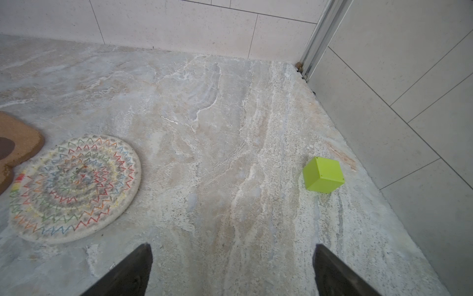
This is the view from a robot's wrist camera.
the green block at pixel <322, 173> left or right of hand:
right
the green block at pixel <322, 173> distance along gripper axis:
10 centimetres
